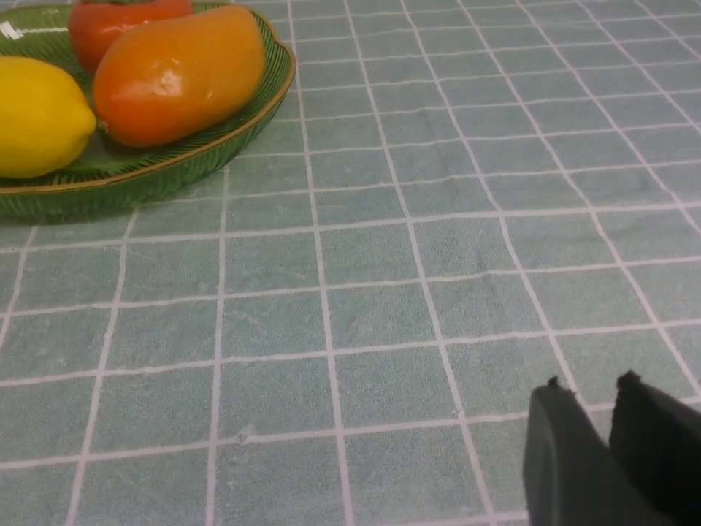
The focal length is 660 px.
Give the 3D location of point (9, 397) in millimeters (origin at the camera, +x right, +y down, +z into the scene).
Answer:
(-137, 54, 263)

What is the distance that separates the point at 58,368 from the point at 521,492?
189 millimetres

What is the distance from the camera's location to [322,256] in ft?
1.063

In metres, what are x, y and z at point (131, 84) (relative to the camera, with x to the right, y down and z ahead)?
(-0.116, -0.095, 0.352)

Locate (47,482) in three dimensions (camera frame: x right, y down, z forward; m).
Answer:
(-0.108, 0.079, 0.235)

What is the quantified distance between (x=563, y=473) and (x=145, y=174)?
0.276m

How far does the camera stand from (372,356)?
0.906ft

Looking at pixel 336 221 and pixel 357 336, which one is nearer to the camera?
pixel 357 336

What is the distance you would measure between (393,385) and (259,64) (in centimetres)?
23.0

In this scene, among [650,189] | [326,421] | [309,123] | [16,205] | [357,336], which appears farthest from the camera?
[309,123]

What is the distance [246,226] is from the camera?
341 mm

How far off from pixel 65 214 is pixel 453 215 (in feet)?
0.671

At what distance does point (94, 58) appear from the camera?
41.7 cm

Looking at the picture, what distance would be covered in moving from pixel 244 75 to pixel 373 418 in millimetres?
229

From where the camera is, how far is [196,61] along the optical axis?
14.40 inches

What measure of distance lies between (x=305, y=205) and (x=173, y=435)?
14.9 cm

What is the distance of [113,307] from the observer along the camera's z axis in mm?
299

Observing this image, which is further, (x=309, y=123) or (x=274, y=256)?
(x=309, y=123)

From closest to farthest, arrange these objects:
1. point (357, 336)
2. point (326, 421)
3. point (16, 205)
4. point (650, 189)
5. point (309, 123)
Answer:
point (326, 421) → point (357, 336) → point (16, 205) → point (650, 189) → point (309, 123)

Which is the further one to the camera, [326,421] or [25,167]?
[25,167]

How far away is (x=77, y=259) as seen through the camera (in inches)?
12.70

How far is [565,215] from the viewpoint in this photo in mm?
345

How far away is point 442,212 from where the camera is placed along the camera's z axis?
1.142ft
